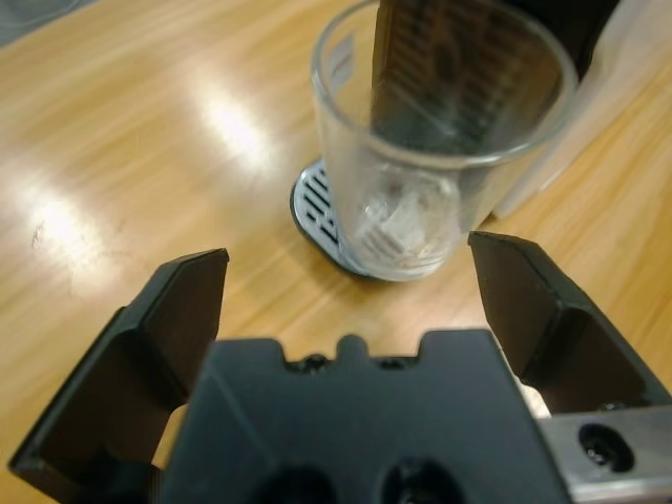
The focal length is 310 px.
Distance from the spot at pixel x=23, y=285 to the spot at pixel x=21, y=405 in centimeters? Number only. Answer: 6.8
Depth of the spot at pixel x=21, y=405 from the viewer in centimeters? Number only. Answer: 14.8
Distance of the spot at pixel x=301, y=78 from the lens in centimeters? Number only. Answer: 24.7
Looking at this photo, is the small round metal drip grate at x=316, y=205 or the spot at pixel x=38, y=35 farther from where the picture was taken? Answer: spot at pixel x=38, y=35
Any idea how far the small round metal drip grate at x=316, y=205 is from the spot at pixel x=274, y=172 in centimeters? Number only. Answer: 6.1
